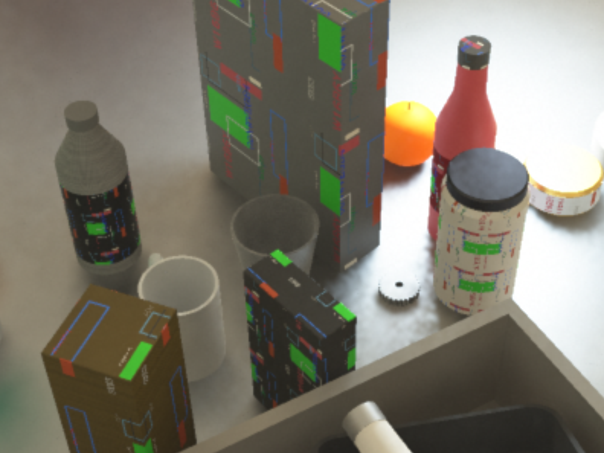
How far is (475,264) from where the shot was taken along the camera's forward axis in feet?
3.23

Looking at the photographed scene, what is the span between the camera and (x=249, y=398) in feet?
3.21

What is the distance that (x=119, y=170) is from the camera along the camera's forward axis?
1.01 meters

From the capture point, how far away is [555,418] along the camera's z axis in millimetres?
841

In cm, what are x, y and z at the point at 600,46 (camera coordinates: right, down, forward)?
(37.5, -22.6, 134.4)

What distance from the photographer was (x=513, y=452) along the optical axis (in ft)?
2.86

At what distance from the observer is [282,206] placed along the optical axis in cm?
105.6

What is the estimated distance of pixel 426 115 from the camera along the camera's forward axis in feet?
3.79

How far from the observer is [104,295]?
31.33 inches

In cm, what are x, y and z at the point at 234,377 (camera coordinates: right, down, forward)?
(-6.2, 13.8, 99.6)

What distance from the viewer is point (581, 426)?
844 millimetres

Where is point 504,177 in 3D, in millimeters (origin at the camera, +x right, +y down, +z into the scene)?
(179, -43, 951)
